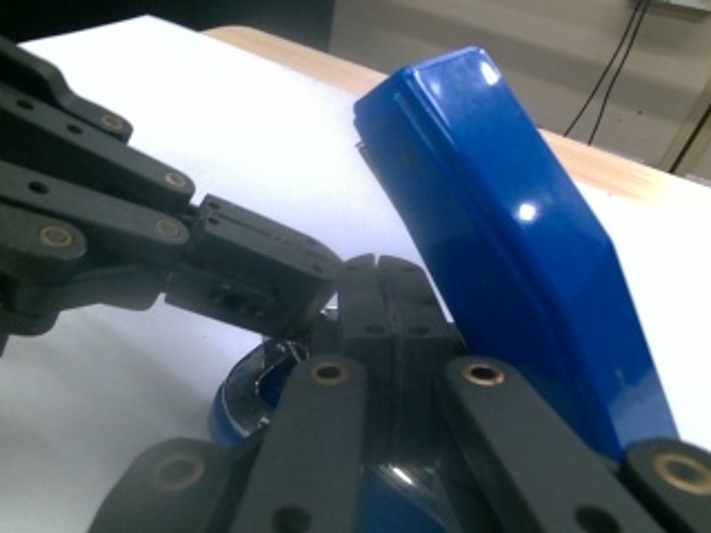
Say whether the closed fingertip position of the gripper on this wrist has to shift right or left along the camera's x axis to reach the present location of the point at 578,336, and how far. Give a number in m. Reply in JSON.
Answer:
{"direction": "right", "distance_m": 0.027}

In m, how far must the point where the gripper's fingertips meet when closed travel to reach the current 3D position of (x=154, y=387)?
0.079

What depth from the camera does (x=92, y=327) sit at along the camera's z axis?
0.159m

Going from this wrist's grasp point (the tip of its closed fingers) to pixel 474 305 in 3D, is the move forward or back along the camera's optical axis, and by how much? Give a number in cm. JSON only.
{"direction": "back", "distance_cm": 3.8}

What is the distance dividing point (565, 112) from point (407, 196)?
1.330 metres

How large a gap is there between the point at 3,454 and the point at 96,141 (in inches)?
3.52

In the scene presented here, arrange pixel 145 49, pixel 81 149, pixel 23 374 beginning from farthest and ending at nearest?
pixel 145 49, pixel 23 374, pixel 81 149

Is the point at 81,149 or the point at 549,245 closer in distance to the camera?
the point at 549,245

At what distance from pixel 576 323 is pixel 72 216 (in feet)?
0.275

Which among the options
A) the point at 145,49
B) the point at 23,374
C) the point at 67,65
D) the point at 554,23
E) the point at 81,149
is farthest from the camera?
the point at 554,23

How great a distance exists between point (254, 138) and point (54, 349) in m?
0.157

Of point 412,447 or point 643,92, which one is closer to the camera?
point 412,447

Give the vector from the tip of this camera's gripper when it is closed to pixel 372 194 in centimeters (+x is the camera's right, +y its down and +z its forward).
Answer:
(0.4, -4.1, 12.3)

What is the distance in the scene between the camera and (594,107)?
47.42 inches

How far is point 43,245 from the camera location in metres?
0.074

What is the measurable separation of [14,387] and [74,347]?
0.77 inches

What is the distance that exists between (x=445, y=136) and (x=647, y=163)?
4.537 ft

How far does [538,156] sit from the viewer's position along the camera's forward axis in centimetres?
7.7

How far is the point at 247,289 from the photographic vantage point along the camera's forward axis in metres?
0.108

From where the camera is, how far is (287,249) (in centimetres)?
11.3

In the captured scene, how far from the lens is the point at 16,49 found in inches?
4.21

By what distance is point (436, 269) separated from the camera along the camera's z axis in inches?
3.04

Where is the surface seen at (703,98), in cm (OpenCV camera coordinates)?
(78.0, -37.7, 111.0)

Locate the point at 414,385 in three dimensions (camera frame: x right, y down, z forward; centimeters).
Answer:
(0.9, 1.8, 7.3)

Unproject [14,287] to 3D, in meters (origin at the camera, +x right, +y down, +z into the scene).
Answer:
(-0.056, 0.003, 0.076)

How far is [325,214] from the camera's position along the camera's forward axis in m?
0.220

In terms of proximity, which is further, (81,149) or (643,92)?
(643,92)
